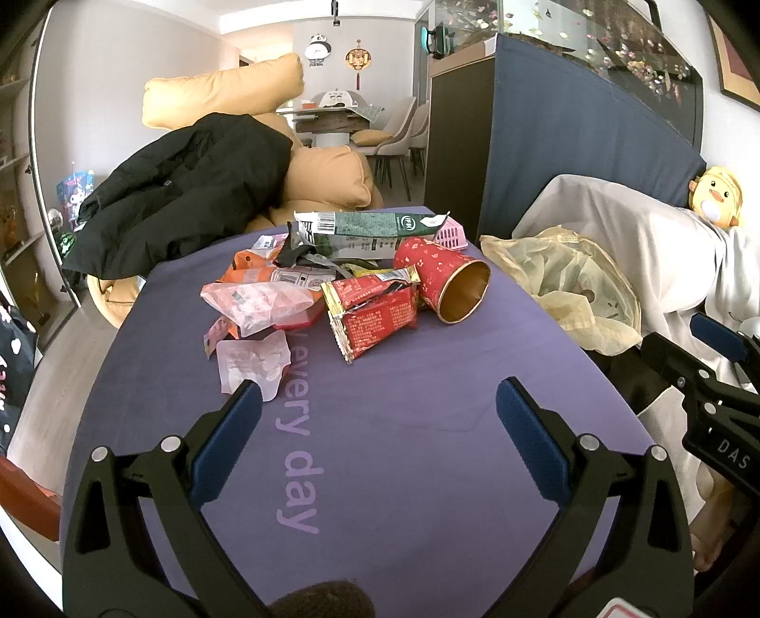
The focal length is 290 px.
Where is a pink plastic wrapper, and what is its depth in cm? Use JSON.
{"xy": [256, 302], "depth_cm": 22.3}
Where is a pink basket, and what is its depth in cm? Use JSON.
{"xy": [451, 233], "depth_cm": 38.5}
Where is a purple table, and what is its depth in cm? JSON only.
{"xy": [404, 475], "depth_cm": 16.6}
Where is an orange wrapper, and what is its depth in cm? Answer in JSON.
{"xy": [253, 271], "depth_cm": 28.3}
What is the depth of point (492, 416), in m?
0.20
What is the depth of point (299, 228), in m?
0.30
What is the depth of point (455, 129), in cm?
61.4
